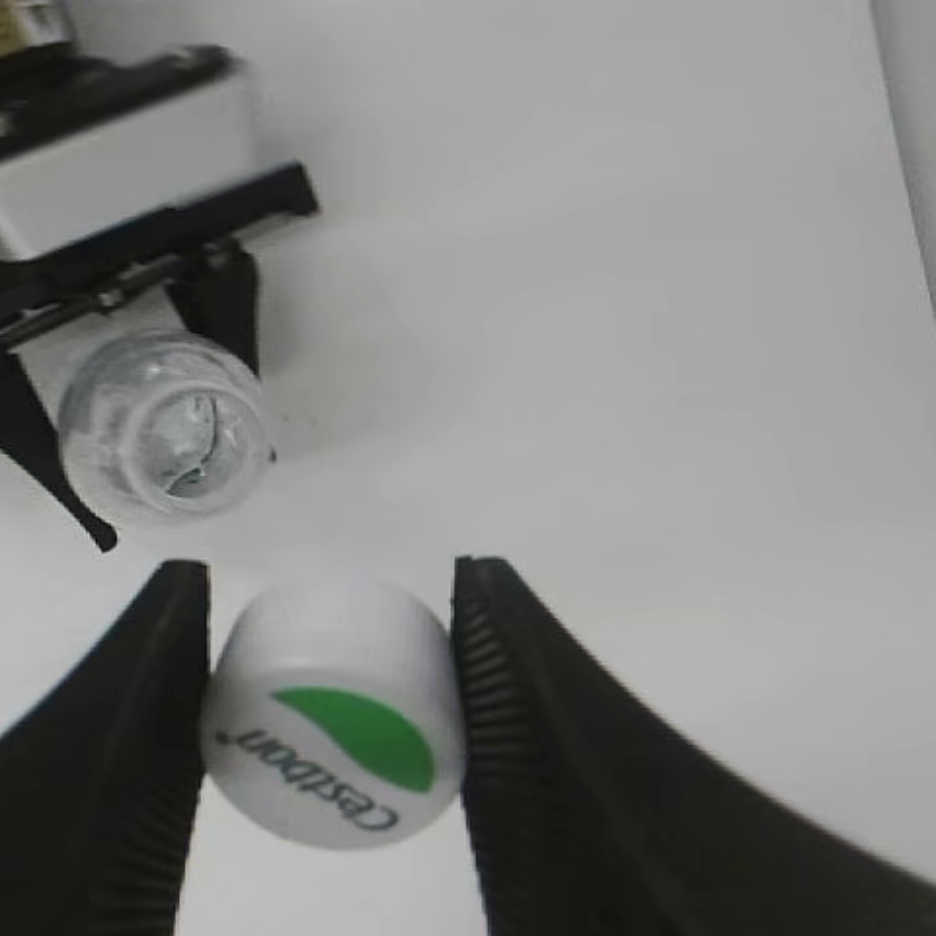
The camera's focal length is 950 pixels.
A gripper closing on the bottle at <151, 459> needs an opening of about 2.2in.
The white cap has a depth from the camera of 3.9in.
The distance between the lens and the bottle at <151, 459> is 10.3in.
In reality, the white cap is 1.1in wide.
